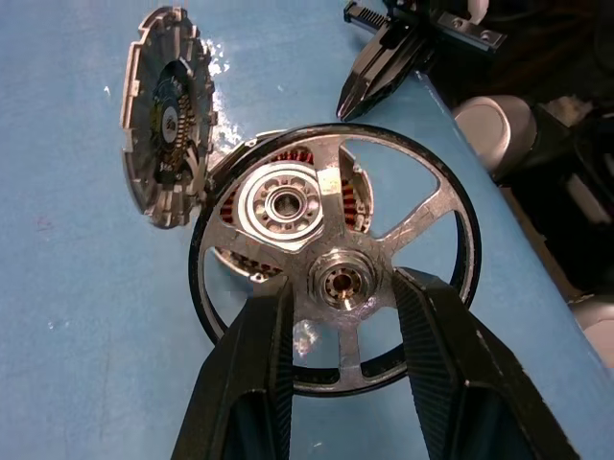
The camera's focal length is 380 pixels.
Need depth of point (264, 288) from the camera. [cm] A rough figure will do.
9 centimetres
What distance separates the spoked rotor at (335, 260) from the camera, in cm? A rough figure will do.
10 centimetres
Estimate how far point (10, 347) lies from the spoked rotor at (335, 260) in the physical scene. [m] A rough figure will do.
0.21 metres
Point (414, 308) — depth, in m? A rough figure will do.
0.08 metres
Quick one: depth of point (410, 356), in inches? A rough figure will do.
3 inches
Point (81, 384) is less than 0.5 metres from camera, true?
yes
